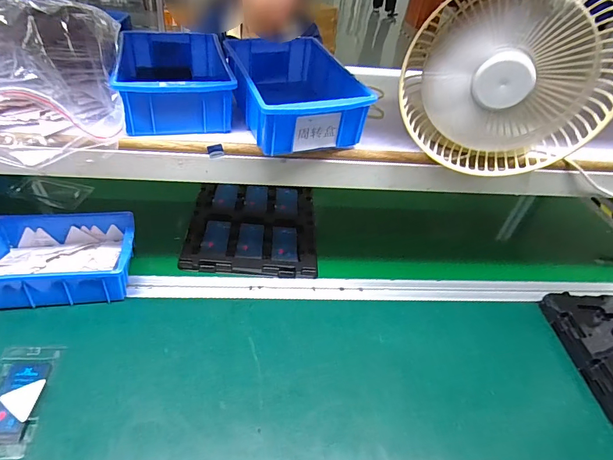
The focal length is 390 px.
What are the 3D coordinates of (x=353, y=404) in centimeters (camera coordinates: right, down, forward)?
(5.5, 21.0, 47.5)

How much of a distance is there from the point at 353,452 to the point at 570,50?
1.551 feet

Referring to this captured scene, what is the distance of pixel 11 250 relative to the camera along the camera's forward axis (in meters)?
0.56

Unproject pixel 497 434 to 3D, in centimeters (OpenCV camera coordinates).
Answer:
(22.1, 23.8, 47.2)

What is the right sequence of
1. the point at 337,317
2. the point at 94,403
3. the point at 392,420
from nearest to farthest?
the point at 94,403, the point at 392,420, the point at 337,317

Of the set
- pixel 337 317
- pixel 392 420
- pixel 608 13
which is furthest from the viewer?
pixel 337 317

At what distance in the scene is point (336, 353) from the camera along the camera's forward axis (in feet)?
1.69

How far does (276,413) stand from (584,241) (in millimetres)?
792

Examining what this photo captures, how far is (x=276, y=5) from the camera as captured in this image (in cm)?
105.0

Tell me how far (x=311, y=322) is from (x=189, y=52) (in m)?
0.43

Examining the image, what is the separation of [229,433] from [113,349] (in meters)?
0.18

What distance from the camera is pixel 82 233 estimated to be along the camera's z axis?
57.7 cm

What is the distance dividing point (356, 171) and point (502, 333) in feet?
1.09

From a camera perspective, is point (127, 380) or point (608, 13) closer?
point (608, 13)

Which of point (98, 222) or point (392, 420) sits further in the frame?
point (98, 222)

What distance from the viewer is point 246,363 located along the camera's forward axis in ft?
1.60

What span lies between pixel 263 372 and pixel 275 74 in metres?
0.41

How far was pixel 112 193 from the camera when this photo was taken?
0.72 meters

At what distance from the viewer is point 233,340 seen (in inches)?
19.93

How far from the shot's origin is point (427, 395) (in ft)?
1.64

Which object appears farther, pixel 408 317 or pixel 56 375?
pixel 408 317

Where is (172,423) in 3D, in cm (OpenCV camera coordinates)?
(-14.9, 21.4, 42.1)

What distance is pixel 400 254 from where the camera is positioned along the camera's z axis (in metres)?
1.11
